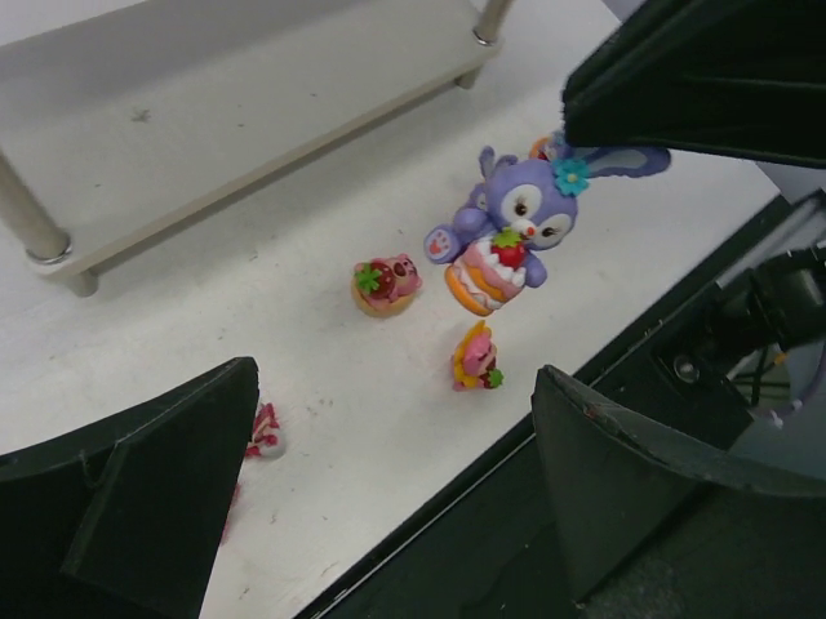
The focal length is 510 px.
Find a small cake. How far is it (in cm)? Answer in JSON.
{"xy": [385, 284], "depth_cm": 42.8}
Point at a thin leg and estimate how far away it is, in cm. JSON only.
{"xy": [494, 22], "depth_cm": 51.8}
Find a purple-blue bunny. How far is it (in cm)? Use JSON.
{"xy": [525, 196], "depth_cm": 18.0}
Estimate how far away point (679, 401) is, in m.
0.515
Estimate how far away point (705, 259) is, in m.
0.595
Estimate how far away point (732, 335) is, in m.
0.497
